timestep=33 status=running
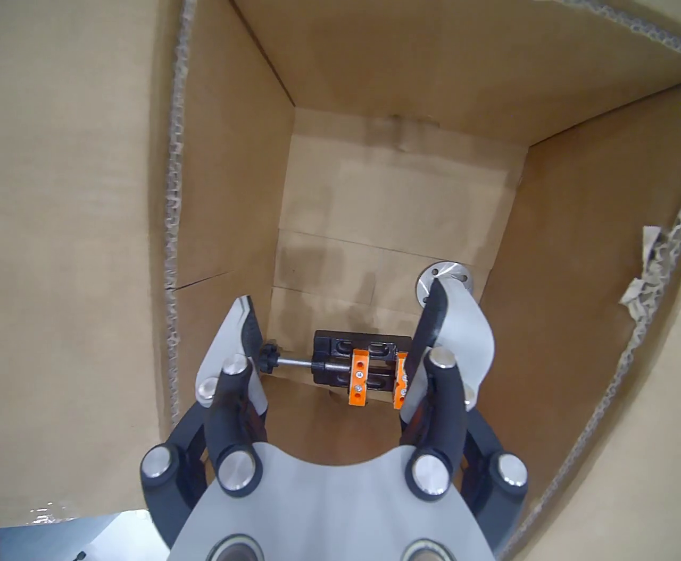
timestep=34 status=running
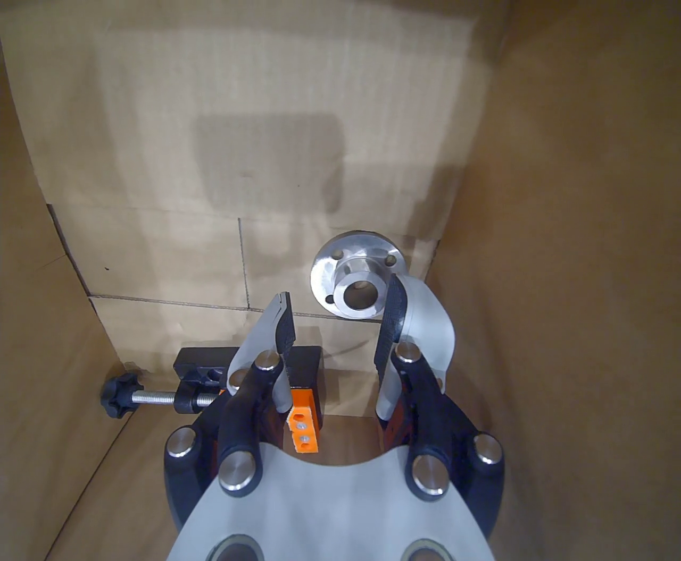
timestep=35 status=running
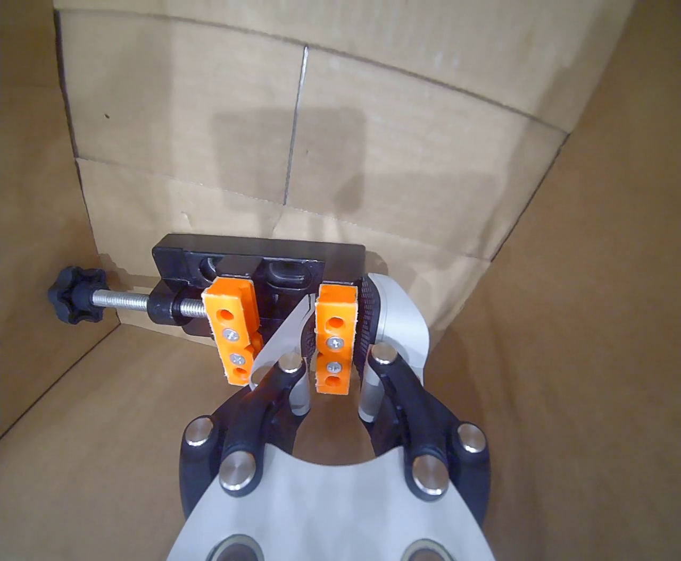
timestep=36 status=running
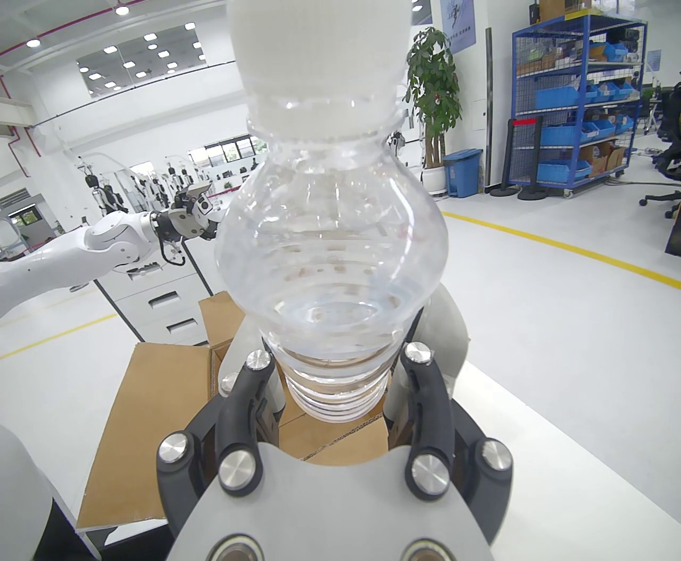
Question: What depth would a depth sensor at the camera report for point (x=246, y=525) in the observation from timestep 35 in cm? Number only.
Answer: 4.4

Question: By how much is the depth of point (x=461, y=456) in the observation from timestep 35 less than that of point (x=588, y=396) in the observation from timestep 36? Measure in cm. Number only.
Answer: 94.8

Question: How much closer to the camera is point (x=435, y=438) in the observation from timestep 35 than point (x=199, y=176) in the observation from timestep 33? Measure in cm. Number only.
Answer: 9.3

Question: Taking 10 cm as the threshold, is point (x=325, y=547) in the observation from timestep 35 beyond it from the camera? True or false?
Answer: false

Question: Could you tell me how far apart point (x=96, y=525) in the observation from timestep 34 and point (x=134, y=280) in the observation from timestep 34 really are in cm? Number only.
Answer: 16.7

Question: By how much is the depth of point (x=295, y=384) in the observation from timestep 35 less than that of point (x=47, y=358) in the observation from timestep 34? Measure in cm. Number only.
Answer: 8.9

